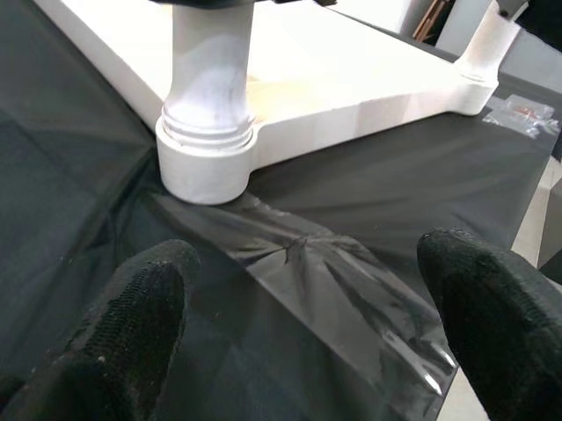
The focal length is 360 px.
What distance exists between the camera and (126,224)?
0.200 meters

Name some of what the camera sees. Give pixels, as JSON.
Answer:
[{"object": "clear plastic wrapper", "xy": [324, 280]}]

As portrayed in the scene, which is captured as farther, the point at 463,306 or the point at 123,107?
the point at 123,107

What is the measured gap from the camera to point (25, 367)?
0.134m

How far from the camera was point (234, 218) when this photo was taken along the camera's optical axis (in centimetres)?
22.0

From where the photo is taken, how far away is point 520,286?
0.066 metres

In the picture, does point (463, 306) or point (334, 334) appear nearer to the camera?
point (463, 306)

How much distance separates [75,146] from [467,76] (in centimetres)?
42.2

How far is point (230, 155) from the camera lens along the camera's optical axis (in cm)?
20.2

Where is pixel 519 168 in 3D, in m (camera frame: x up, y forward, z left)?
(0.043, 0.359, -0.243)

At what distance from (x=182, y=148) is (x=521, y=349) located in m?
0.177

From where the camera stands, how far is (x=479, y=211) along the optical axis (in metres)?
0.281

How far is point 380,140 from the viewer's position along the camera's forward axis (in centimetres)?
34.0

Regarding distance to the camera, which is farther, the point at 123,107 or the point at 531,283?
the point at 123,107

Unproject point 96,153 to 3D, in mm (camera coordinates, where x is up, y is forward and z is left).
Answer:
(39, 241, 124)

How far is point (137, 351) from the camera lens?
0.067m

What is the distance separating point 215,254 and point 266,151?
8.9 centimetres

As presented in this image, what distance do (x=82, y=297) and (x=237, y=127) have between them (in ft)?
0.373
